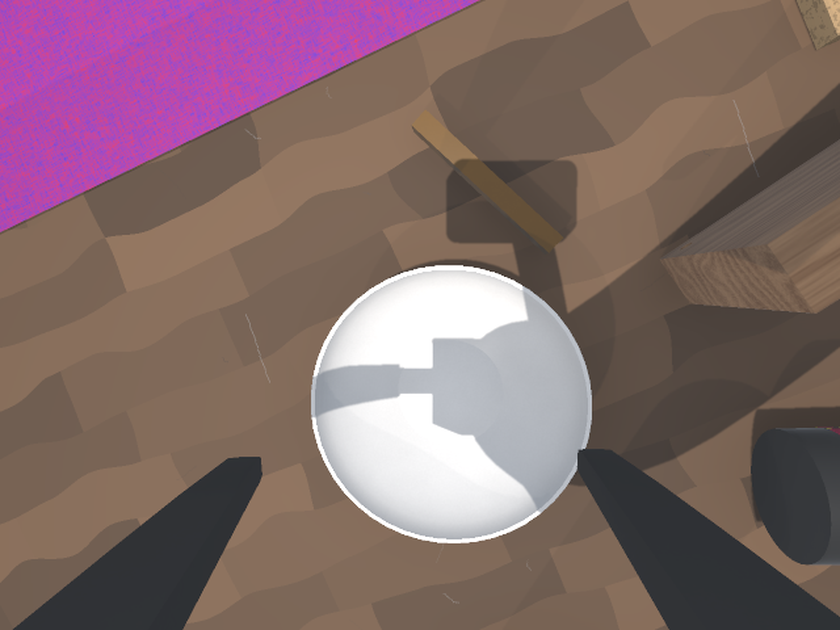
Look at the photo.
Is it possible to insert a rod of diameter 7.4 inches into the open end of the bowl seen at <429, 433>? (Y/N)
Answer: N
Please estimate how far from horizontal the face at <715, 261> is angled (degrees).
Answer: 90 degrees
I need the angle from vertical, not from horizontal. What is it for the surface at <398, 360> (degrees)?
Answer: 62 degrees
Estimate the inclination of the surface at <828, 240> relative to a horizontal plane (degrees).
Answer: 0 degrees
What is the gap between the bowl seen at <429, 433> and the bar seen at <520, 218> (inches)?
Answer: 0.9 inches
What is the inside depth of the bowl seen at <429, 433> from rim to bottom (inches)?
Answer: 1.0 inches
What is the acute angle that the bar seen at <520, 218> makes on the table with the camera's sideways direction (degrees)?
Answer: 43 degrees
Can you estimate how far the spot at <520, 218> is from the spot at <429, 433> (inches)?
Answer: 3.7 inches
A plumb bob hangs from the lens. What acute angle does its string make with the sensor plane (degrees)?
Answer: 84 degrees
